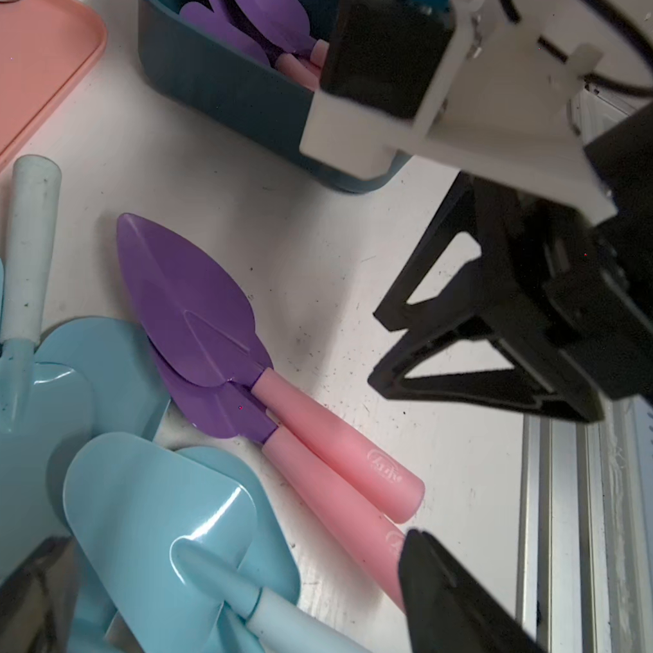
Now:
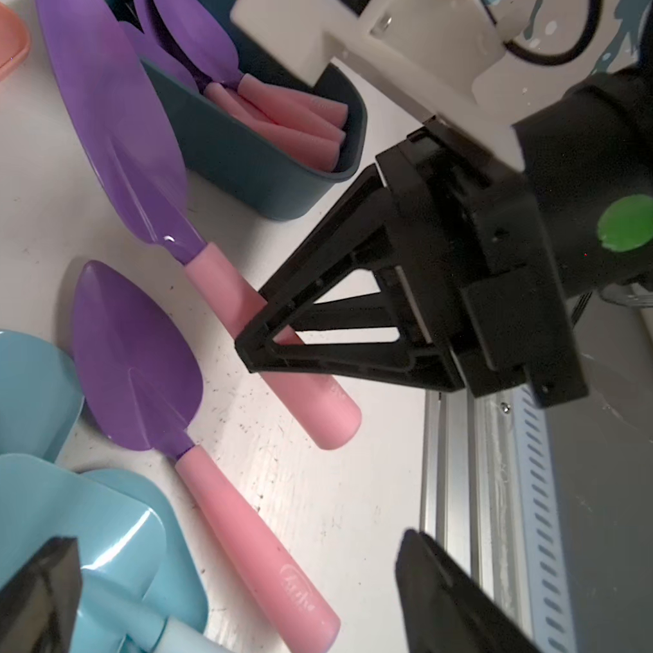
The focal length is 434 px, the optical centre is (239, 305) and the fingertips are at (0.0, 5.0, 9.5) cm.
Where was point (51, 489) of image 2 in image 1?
[150, 465]
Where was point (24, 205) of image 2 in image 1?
[109, 197]
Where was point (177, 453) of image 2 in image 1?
[262, 438]
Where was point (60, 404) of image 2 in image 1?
[153, 387]
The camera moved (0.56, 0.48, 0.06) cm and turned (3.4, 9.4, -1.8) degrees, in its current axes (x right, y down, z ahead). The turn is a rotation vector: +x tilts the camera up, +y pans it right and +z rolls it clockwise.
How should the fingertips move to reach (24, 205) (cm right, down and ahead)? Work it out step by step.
Match in image 1: (109, 197)
Lens distortion: small
Without the rotation = (109, 197) rotated by (-3.4, -9.4, 1.8) degrees = (32, 213)
Parallax in x = 32 - 24 = 8 px, too small to triangulate
Depth: about 26.7 cm
Right of the camera: about -13.3 cm
Down from the camera: about -5.7 cm
From the fingertips = (right, down, depth) - fingertips = (-13.3, -5.7, 26.7) - (0.0, 5.0, 9.5) = (-13.3, -10.7, 17.2) cm
Between the fingers? no
